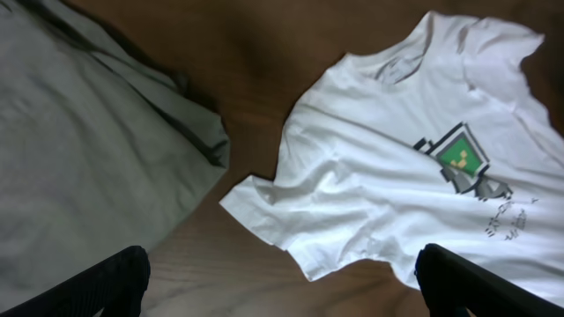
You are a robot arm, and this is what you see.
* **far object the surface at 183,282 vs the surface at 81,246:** the surface at 183,282
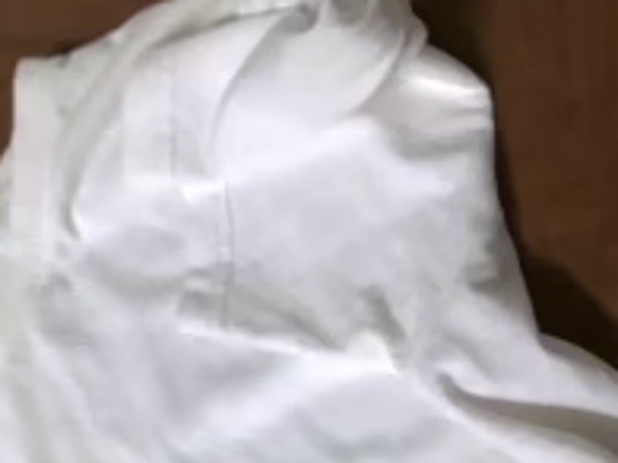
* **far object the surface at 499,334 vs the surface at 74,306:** the surface at 74,306
